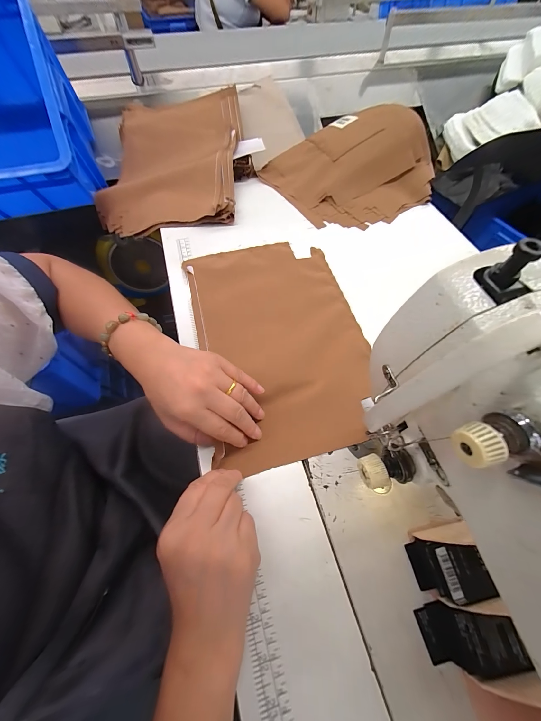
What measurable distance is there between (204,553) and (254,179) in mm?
641

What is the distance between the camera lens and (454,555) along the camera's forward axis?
212 mm

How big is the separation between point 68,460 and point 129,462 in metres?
0.073

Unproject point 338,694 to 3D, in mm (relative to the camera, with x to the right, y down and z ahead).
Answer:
(54, 266, 200)

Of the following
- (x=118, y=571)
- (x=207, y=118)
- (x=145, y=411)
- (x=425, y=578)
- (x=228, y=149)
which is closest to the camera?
(x=425, y=578)

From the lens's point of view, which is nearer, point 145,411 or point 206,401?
point 206,401

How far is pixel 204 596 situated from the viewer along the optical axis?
180mm

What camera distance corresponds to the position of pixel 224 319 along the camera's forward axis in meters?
0.352

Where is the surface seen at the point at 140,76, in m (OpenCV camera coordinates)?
(-0.332, -0.724, 0.640)

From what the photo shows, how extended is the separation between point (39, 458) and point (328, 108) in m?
1.028

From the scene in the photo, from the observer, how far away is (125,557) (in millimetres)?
335

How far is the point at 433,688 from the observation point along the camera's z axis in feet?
0.662

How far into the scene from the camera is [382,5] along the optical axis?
3.313 ft

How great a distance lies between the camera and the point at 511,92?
68.6cm

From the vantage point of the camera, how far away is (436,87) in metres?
0.776

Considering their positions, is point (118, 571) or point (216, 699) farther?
point (118, 571)

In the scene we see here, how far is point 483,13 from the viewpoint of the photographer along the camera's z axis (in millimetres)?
747

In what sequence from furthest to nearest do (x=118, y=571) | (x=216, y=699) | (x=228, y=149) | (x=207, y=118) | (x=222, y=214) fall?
1. (x=207, y=118)
2. (x=228, y=149)
3. (x=222, y=214)
4. (x=118, y=571)
5. (x=216, y=699)

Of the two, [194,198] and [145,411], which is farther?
[194,198]

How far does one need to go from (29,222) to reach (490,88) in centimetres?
131.6

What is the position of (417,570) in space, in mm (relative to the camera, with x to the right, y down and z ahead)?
(137, 197, 235)

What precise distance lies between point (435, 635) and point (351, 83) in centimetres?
116.2

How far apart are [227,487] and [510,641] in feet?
0.812
